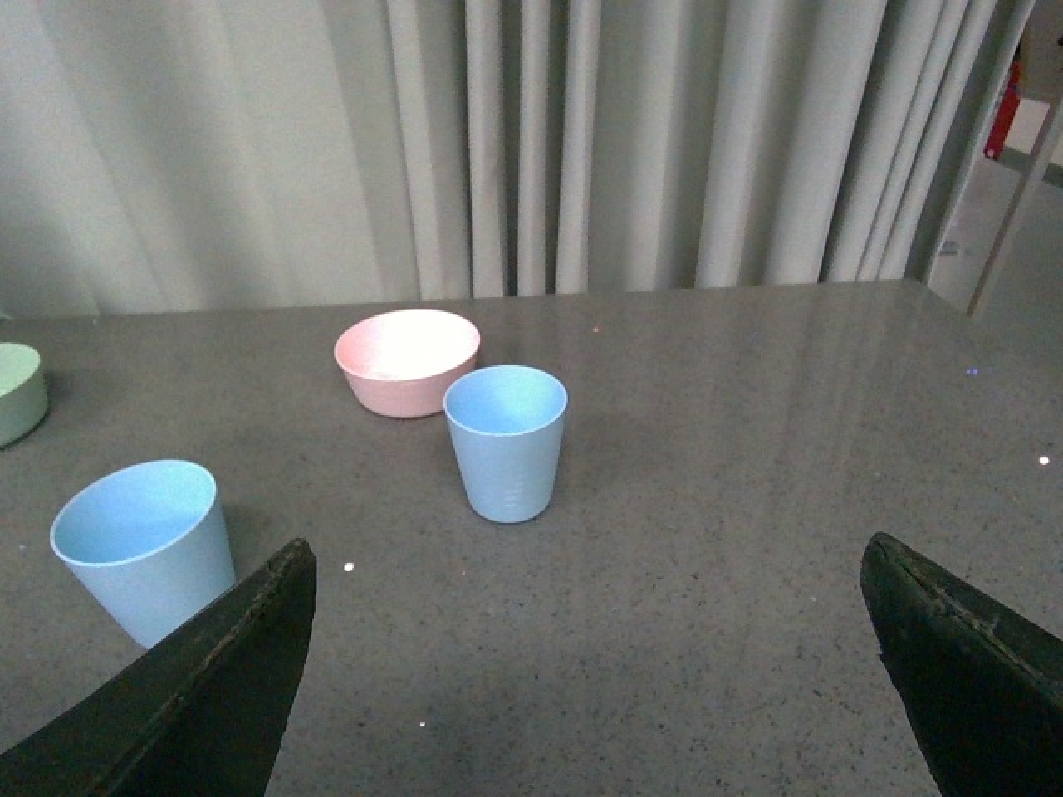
If this photo were cropped to just its left half, would most of the mint-green bowl at (24, 399) survive the crop?
Answer: Yes.
With 12 o'clock as straight ahead, which is closer to the direction of the mint-green bowl at (24, 399) for a viewer at the camera looking where it looks: 3 o'clock or 9 o'clock?
Answer: 9 o'clock.
